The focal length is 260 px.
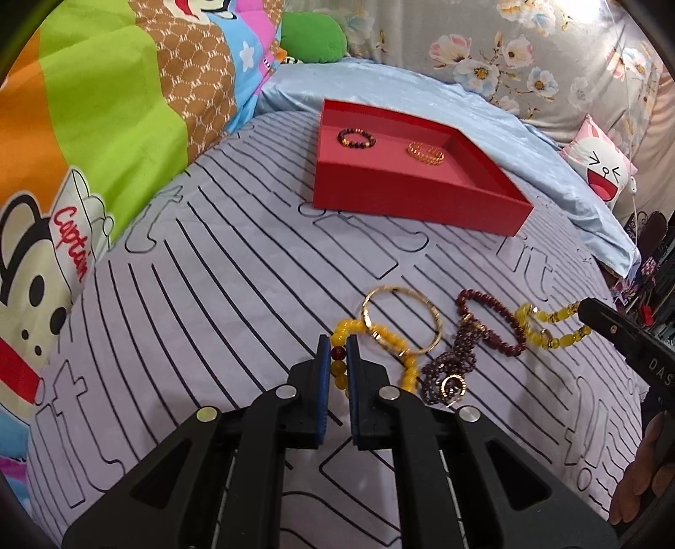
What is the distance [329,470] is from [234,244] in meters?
0.170

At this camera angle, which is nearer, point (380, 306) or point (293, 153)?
point (380, 306)

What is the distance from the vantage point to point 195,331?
0.474 ft

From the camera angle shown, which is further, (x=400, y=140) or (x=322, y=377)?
(x=400, y=140)

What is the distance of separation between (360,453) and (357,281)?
0.117 metres

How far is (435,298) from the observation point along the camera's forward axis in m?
0.191

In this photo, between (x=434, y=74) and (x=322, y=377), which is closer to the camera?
(x=322, y=377)

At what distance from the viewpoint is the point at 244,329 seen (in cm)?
15.3

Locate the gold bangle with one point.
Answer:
(403, 321)

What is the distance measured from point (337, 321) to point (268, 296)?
4.9 cm

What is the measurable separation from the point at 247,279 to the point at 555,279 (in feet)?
1.098

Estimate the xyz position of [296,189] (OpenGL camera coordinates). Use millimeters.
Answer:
(-41, 85, -248)

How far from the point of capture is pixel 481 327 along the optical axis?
0.167 meters

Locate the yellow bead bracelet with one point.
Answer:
(386, 334)

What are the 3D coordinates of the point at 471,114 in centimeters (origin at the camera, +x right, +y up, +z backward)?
(40.2, 47.8, -59.2)

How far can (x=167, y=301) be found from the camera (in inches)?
5.97

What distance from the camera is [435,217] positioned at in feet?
0.788

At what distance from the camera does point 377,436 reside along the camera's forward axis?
0.210 ft

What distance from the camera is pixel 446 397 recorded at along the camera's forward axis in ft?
0.450

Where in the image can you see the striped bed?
(211,275)
